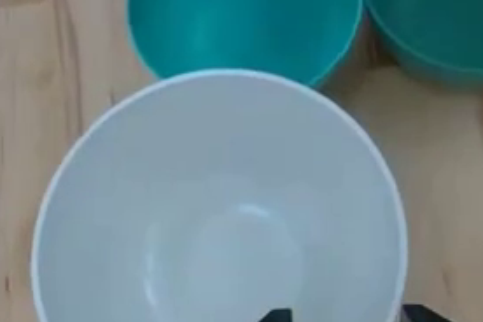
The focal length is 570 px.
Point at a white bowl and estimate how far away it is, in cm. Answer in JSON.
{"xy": [221, 217], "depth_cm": 29.8}
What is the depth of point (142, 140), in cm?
25.6
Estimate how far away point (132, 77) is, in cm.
43.4
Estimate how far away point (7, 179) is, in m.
0.423
